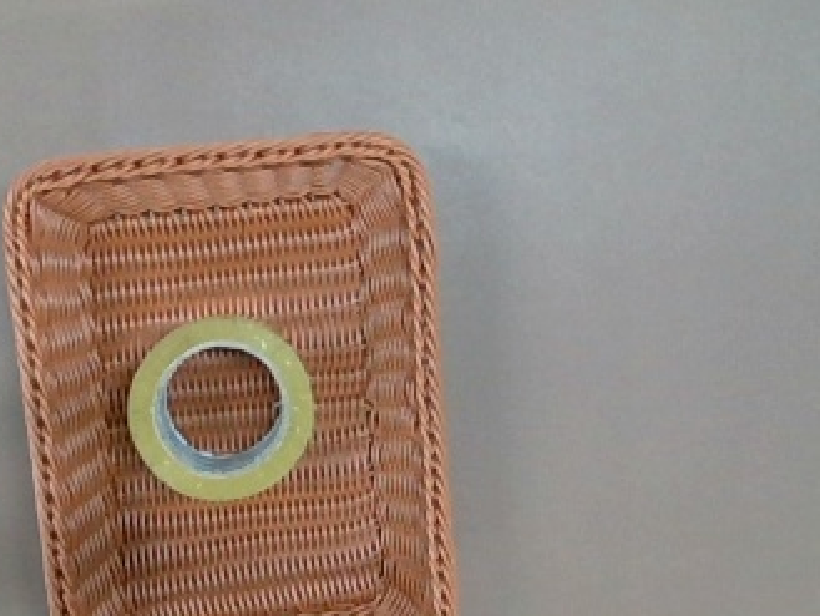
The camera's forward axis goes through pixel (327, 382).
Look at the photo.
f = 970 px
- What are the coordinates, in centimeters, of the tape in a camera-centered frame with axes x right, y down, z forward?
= (-7.8, 5.4, 58.3)
